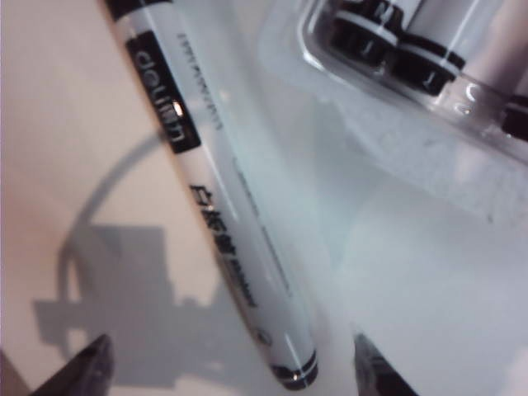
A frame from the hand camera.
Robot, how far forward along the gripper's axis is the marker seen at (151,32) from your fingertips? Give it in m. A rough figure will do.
Something like 0.03 metres.
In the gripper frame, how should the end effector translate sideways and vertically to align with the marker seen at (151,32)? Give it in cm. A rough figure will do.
It's 2 centimetres to the left and 7 centimetres up in the gripper's frame.
